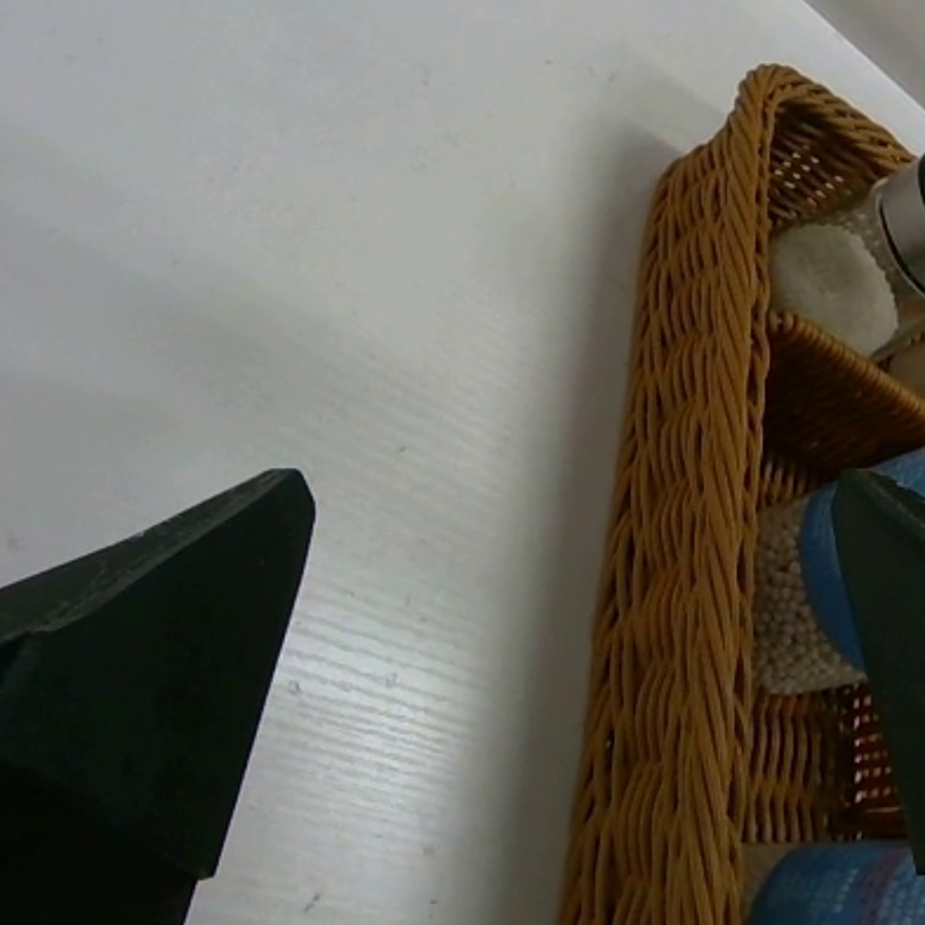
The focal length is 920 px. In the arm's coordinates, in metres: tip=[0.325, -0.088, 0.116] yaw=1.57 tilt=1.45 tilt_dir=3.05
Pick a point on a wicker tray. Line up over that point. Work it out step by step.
Wicker tray: pixel (752, 406)
Going straight down, the gripper lands at: (313, 632)
Offset right in the picture ≈ 0.090 m
Offset up in the picture ≈ 0.066 m
Picture right, in the arm's axes = (cos(yaw), sin(yaw)) = (cos(1.57), sin(1.57)) = (0.001, 1.000)
Picture up, in the arm's axes = (-sin(yaw), cos(yaw)) = (-1.000, 0.001)
Move = offset right × picture right + offset up × picture up = 0.090 × (0.001, 1.000) + 0.066 × (-1.000, 0.001) = (-0.066, 0.090) m
New position = tip + move = (0.325, -0.088) + (-0.066, 0.090) = (0.259, 0.002) m
Length of the move = √((-0.066)² + 0.090²) = 0.112 m
Lined up before moving (within 0.02 m)? 0.112 ≥ 0.02, so no
